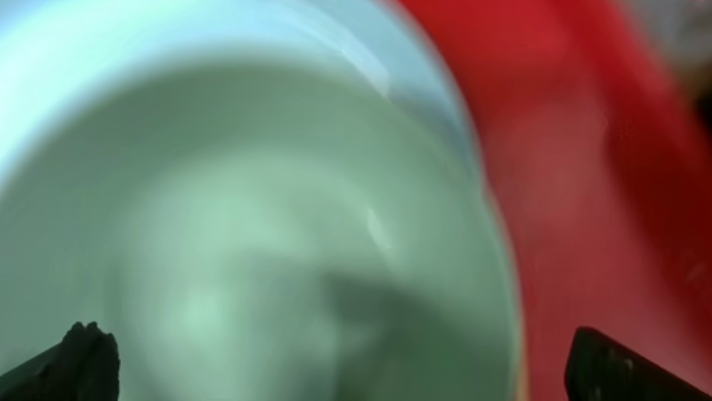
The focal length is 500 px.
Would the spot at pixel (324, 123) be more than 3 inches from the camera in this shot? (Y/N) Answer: Y
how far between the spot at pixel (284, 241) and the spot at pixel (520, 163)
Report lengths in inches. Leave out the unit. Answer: 3.4
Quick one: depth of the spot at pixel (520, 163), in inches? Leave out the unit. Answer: 6.9
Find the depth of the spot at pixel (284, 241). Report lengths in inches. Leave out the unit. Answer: 6.1
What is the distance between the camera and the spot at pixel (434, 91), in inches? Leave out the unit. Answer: 6.0
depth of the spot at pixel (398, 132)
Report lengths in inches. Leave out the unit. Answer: 6.2
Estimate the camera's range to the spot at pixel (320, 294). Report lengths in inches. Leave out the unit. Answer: 6.0
